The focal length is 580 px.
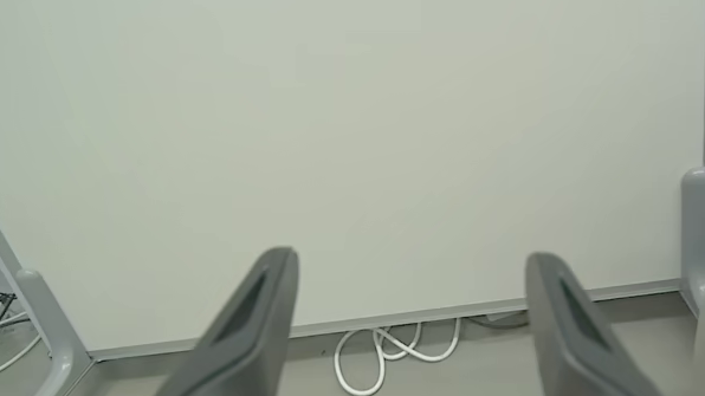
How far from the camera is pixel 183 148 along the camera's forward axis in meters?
0.775

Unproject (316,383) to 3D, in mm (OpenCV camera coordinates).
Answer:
(-55, 281, 865)

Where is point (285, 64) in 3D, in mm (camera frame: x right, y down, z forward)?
(-78, -156, 703)

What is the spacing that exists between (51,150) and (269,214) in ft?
0.977

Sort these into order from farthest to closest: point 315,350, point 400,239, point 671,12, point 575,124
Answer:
1. point 315,350
2. point 400,239
3. point 575,124
4. point 671,12

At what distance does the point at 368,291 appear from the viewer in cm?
82.7

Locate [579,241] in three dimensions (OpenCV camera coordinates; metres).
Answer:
(0.298, 0.058, 0.737)

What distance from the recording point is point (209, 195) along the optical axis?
801 mm

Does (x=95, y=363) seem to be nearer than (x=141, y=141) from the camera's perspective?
No

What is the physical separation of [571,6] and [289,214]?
432mm

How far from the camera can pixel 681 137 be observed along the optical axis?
2.149 ft

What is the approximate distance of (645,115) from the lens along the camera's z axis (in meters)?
0.652

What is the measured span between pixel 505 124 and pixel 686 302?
0.354 meters

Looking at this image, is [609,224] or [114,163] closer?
[609,224]

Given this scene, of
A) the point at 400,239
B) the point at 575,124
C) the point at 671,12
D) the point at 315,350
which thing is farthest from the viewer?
the point at 315,350

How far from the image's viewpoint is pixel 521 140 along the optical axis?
691 millimetres

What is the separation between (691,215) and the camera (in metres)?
0.691

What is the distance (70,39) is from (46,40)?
0.031m

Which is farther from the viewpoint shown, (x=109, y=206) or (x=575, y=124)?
(x=109, y=206)

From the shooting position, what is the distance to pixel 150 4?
0.702 metres

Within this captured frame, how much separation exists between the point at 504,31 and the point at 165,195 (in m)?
0.489

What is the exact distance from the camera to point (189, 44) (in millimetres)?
715

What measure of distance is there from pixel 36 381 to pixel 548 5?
106.1 cm
